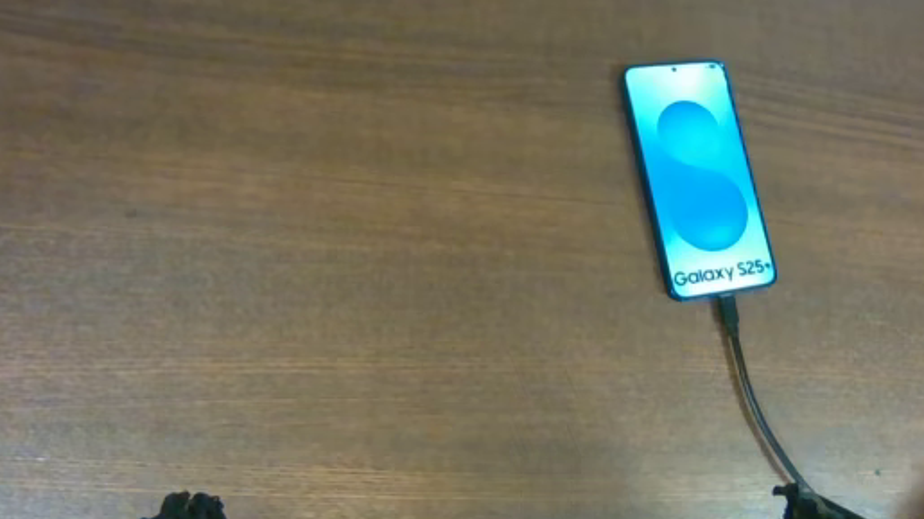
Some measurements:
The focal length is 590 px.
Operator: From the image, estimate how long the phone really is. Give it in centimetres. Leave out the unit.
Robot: 15.6
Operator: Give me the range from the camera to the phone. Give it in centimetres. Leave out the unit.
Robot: 37.3
